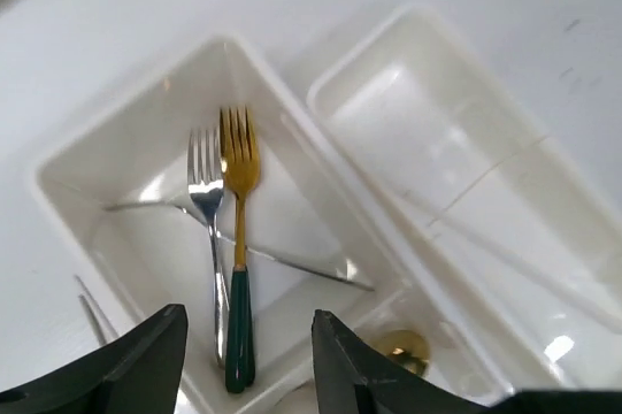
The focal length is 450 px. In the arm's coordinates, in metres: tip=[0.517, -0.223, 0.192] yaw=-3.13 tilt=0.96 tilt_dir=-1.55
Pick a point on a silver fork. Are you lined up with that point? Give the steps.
Silver fork: at (204, 162)
Going straight down, the gripper lands at: (257, 310)
Offset right in the picture ≈ -0.039 m
Offset up in the picture ≈ 0.103 m
Picture right, in the arm's axes = (cos(yaw), sin(yaw)) = (cos(-3.13), sin(-3.13)) = (-1.000, -0.012)
Picture up, in the arm's axes = (-sin(yaw), cos(yaw)) = (0.012, -1.000)
Move = offset right * picture right + offset up * picture up = -0.039 * (-1.000, -0.012) + 0.103 * (0.012, -1.000) = (0.040, -0.103) m
Target = tip + move = (0.517, -0.223) + (0.040, -0.103) = (0.557, -0.326) m
Distance to move = sqrt(0.040^2 + (-0.103)^2) = 0.110 m
Lined up (within 0.02 m)? 0.110 >= 0.02, so no
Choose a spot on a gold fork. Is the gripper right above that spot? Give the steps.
Gold fork: at (239, 153)
Going straight down, the gripper lands at: (257, 310)
Offset right in the picture ≈ -0.013 m
Offset up in the picture ≈ 0.105 m
Picture right, in the arm's axes = (cos(yaw), sin(yaw)) = (cos(-3.13), sin(-3.13)) = (-1.000, -0.012)
Picture up, in the arm's axes = (-sin(yaw), cos(yaw)) = (0.012, -1.000)
Move = offset right * picture right + offset up * picture up = -0.013 * (-1.000, -0.012) + 0.105 * (0.012, -1.000) = (0.014, -0.105) m
Target = tip + move = (0.517, -0.223) + (0.014, -0.105) = (0.531, -0.328) m
Distance to move = sqrt(0.014^2 + (-0.105)^2) = 0.106 m
Lined up (within 0.02 m)? 0.106 >= 0.02, so no
